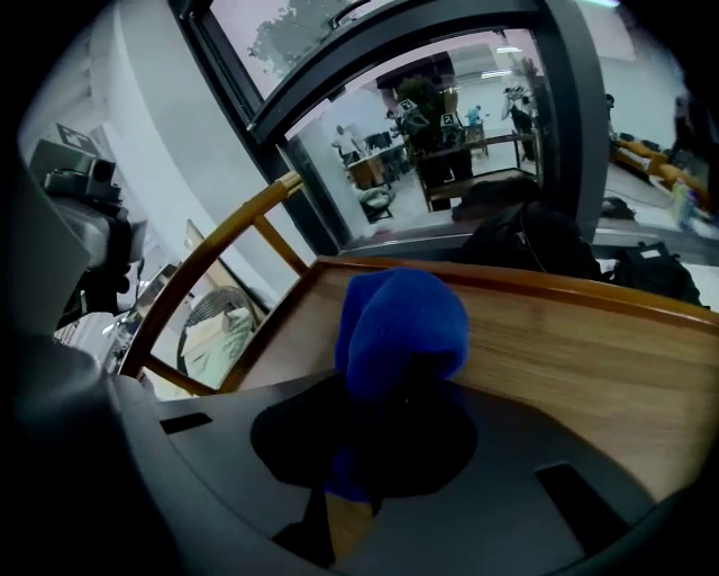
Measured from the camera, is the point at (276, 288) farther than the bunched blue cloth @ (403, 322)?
yes
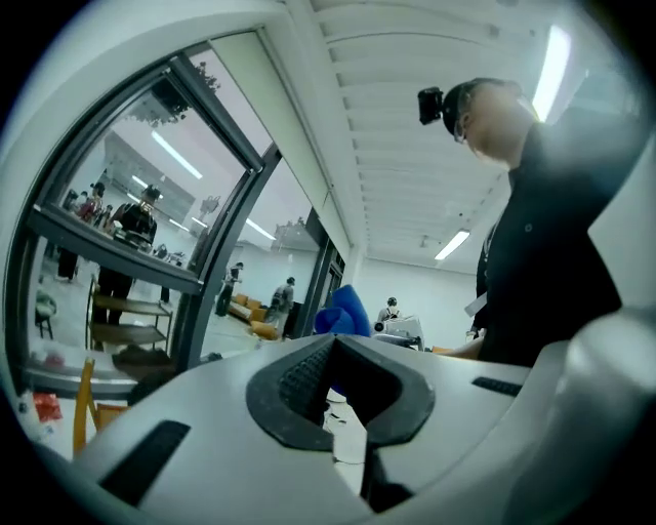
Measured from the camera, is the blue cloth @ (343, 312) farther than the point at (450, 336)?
no
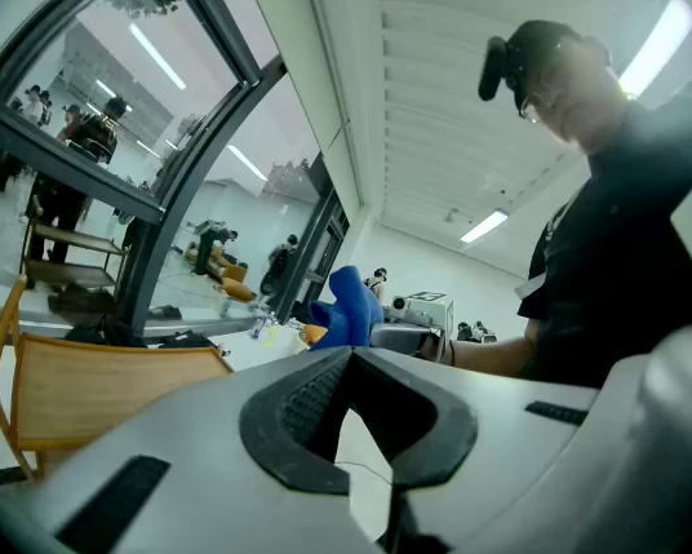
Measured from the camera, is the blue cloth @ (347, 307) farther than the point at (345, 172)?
no
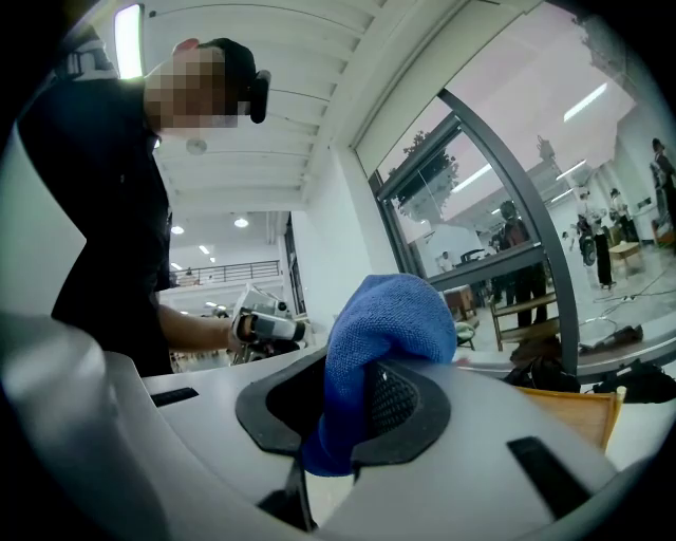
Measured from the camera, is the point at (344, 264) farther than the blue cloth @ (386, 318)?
yes
